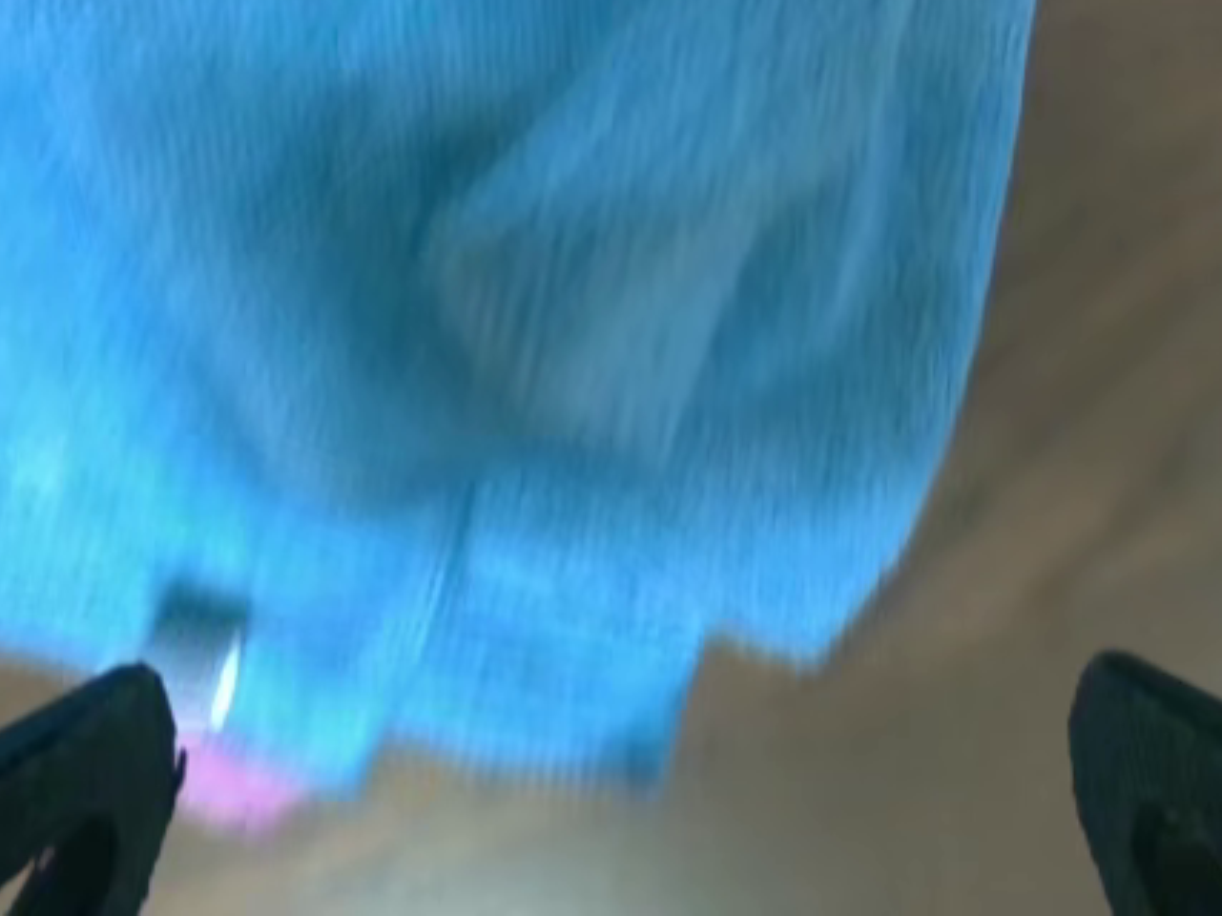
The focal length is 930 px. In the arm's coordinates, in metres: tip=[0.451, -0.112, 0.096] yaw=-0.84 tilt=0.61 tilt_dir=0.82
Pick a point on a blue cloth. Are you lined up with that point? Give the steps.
Blue cloth: at (445, 198)
Where the gripper would land if lowered straight down: (631, 654)
Offset right in the image ≈ -0.030 m
Offset up in the image ≈ 0.078 m
Image right, in the arm's axes = (cos(yaw), sin(yaw)) = (cos(-0.84), sin(-0.84)) = (0.667, -0.745)
Image up, in the arm's axes = (-sin(yaw), cos(yaw)) = (0.745, 0.667)
Move = offset right * image right + offset up * image up = -0.030 * (0.667, -0.745) + 0.078 * (0.745, 0.667) = (0.038, 0.074) m
Goal = tip + move = (0.451, -0.112) + (0.038, 0.074) = (0.489, -0.038) m
Length of the move = sqrt(0.038^2 + 0.074^2) = 0.083 m
Lined up (within 0.02 m)? 0.083 >= 0.02, so no
